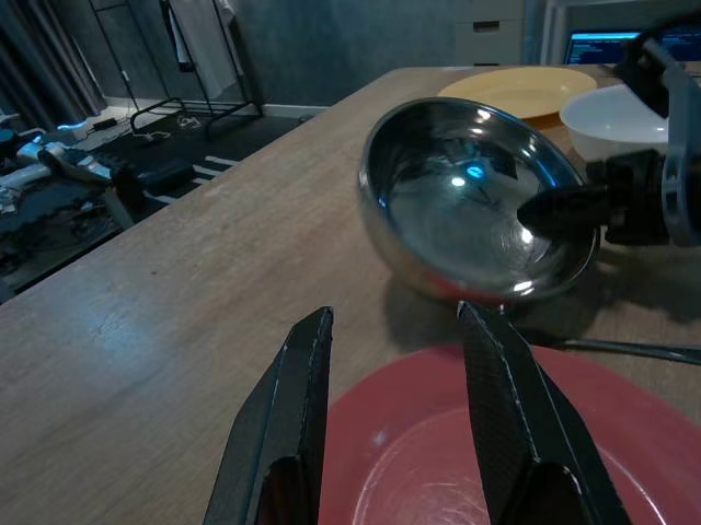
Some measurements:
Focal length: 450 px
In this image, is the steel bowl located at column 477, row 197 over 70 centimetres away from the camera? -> no
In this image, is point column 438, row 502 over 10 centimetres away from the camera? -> yes
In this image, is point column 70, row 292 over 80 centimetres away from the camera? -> no
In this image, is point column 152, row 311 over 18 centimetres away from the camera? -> yes
